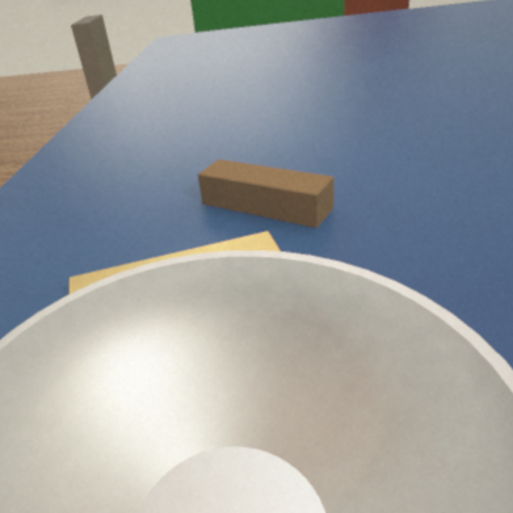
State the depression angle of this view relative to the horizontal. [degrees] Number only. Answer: 34
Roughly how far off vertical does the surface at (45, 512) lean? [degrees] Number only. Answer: 47
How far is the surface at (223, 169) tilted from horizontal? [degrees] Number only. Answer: 0
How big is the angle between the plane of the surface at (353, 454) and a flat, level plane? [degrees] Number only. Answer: 37
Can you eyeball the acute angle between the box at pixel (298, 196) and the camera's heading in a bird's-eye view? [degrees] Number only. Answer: 57
